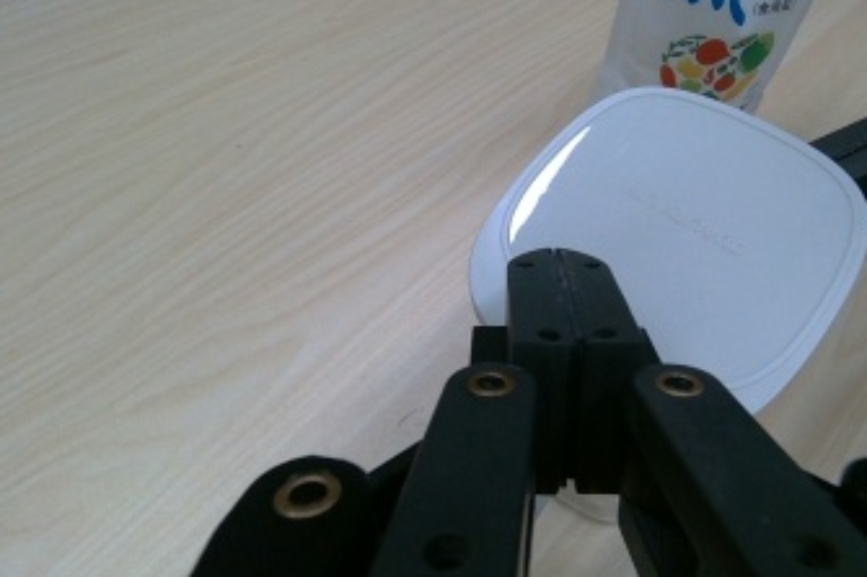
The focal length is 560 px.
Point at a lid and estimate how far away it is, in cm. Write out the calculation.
Position in the image: (674, 187)
Edges: (514, 184), (846, 292)
Span in the image = √((846 − 514)² + (292 − 184)²) = 349 px
Actual span ≈ 7.1 cm
Depth = focal length × actual span ÷ span in the image = 560 × 7.1 ÷ 349 = 11.4 cm
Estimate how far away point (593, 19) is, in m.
0.39
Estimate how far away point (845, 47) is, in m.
0.39
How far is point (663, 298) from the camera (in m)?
0.11
